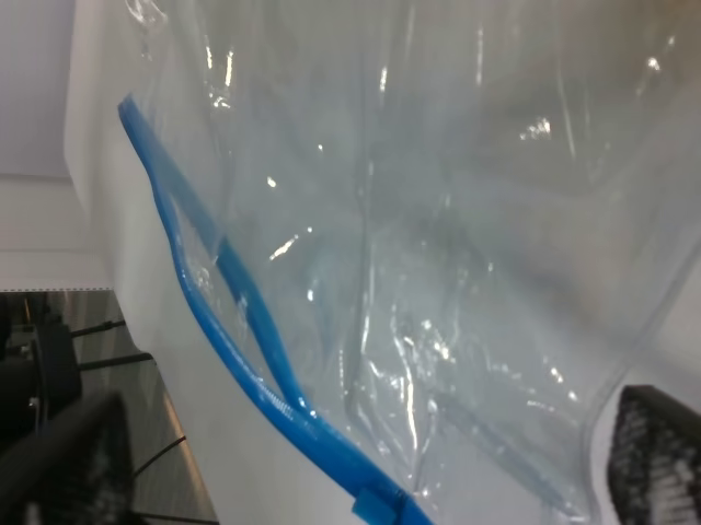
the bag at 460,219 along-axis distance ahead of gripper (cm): 11
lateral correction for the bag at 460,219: right
